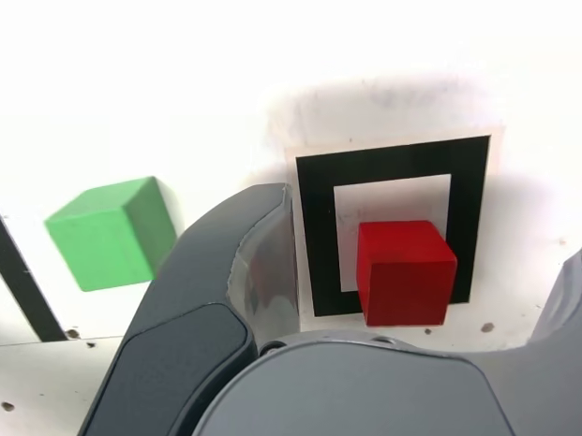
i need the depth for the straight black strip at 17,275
I'd say 8.7 in.
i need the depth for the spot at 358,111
I'd say 7.0 in.
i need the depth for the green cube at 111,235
I'd say 6.4 in.
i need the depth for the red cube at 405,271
I'd say 6.6 in.
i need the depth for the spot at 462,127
I'd say 7.1 in.
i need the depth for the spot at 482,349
I'd say 9.7 in.
